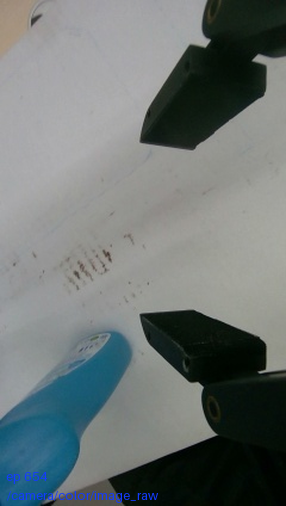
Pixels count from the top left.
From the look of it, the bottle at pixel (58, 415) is 0.168 m from the camera.
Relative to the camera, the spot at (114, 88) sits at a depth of 0.277 m.
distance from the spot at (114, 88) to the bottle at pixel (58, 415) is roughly 0.304 m
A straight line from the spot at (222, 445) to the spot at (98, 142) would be 0.492 m long.
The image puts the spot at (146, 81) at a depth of 0.269 m.
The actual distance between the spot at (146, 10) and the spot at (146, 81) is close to 0.069 m.
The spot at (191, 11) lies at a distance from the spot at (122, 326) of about 0.334 m.
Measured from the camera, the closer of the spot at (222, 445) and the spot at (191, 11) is the spot at (191, 11).
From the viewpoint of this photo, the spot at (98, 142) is 0.287 m away.
